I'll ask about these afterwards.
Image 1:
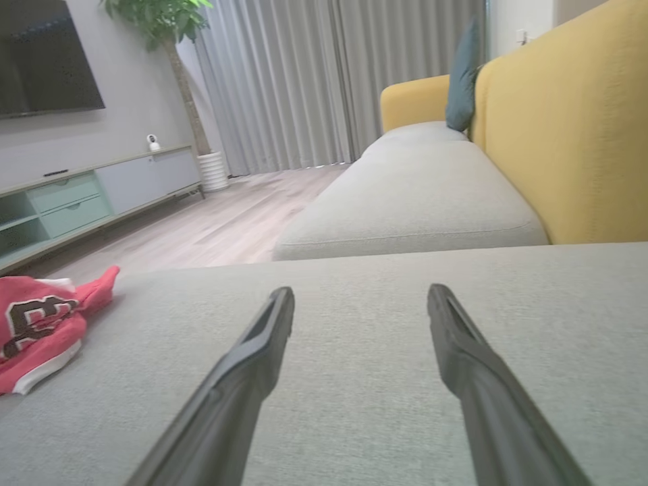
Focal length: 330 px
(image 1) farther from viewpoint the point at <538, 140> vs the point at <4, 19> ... The point at <4, 19>
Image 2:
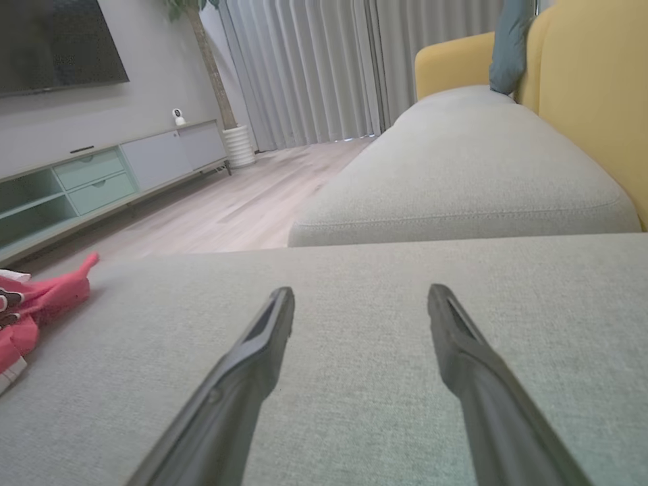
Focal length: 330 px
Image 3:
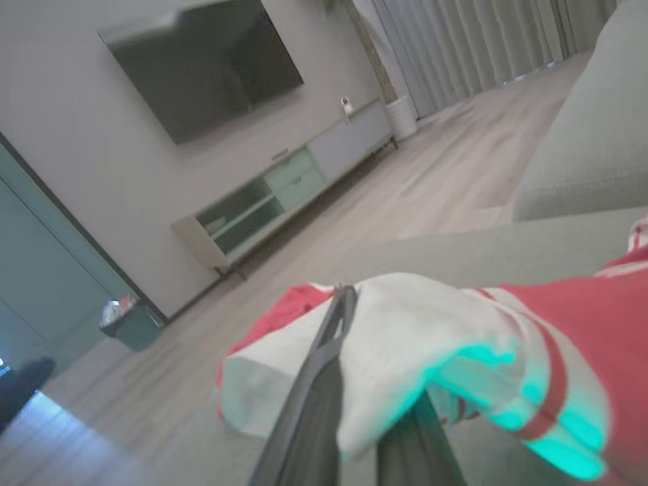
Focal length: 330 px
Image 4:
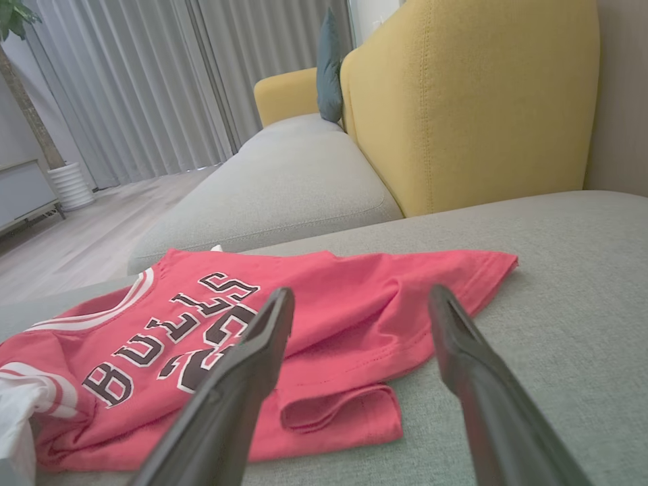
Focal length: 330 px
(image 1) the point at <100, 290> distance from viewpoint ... 1.5 ft
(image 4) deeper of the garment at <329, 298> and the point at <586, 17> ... The point at <586, 17>
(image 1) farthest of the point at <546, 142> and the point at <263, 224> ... The point at <263, 224>
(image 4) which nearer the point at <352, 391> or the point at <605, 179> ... The point at <352, 391>
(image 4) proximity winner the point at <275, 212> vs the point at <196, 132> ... The point at <275, 212>
